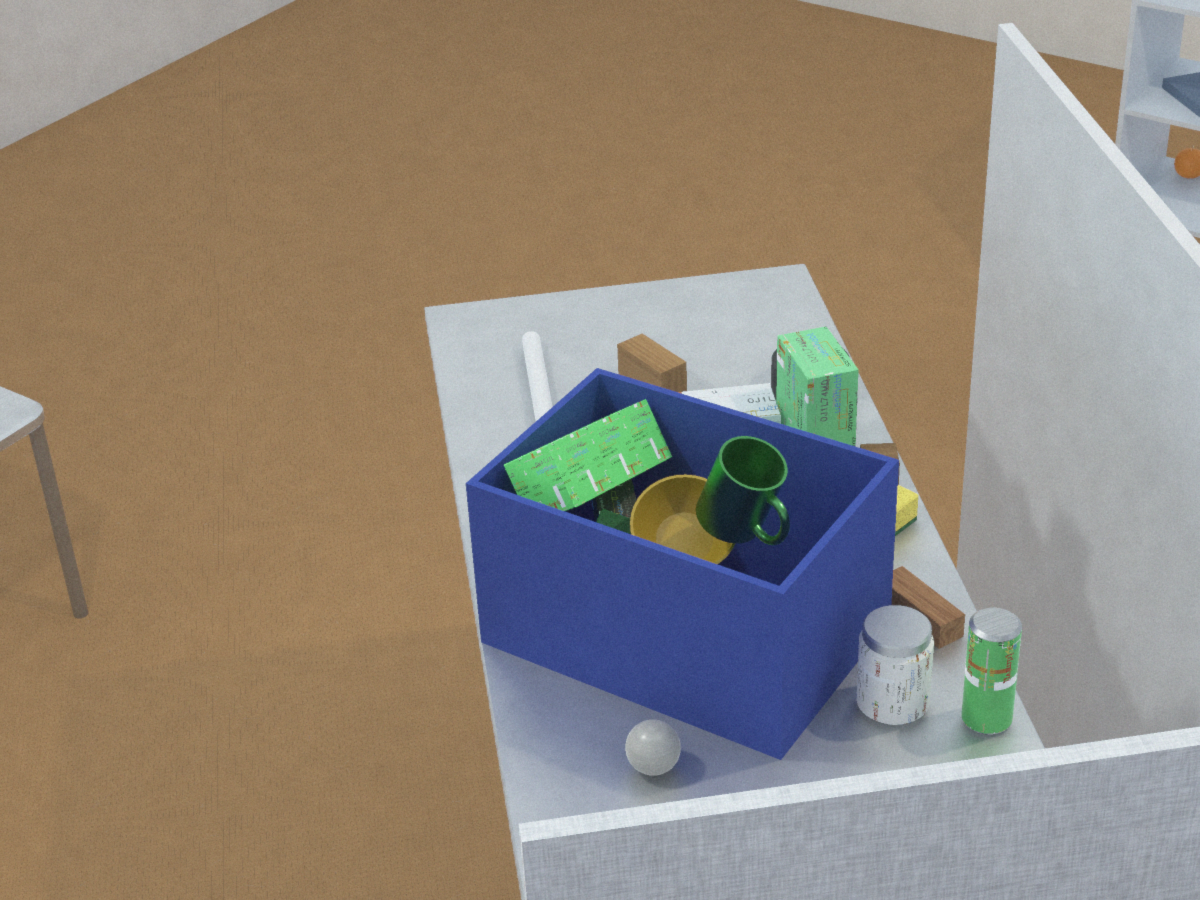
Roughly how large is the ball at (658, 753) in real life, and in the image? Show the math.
Actual size ≈ 5.5 cm
Edges: (633, 728), (672, 767)
Apparent size = √((672 - 633)² + (767 - 728)²) = 55 px
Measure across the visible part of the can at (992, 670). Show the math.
Actual size ≈ 5.1 cm
Edges: (965, 668), (1016, 673)
Apparent size = √((1016 - 965)² + (673 - 668)²) = 51 px
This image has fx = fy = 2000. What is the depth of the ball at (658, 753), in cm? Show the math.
Depth = focal length · actual size / apparent size = 2000 · 5.5 / 55 = 200.0 cm
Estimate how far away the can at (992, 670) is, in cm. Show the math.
Depth = focal length · actual size / apparent size = 2000 · 5.1 / 51 = 200.0 cm
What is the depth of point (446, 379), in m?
2.694
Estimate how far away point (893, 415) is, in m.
4.189
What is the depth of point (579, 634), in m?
2.139
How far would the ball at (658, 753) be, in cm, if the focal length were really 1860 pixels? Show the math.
Depth = focal length · actual size / apparent size = 1860 · 5.5 / 55 = 186.0 cm
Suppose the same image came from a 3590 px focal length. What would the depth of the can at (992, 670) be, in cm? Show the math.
Depth = focal length · actual size / apparent size = 3590 · 5.1 / 51 = 359.0 cm
